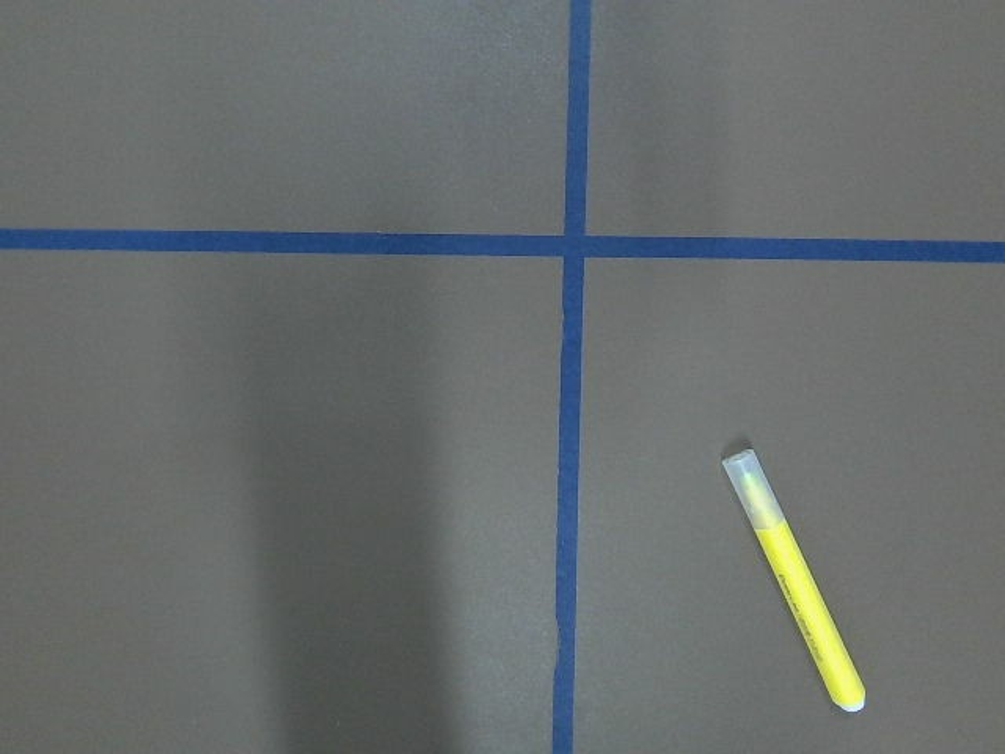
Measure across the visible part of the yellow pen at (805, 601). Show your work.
Actual size ≈ 13.7 cm
Endpoints: (737, 454), (856, 711)
Size in pixels = √((856 - 737)² + (711 - 454)²) = 283 px
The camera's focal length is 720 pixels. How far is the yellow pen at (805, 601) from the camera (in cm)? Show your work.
Depth = focal length · actual size / size in pixels = 720 · 13.7 / 283 = 34.9 cm
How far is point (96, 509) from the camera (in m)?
0.360
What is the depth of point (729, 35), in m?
0.342
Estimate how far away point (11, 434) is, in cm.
35.9
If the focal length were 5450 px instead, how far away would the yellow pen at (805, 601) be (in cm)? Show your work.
Depth = focal length · actual size / size in pixels = 5450 · 13.7 / 283 = 263.8 cm
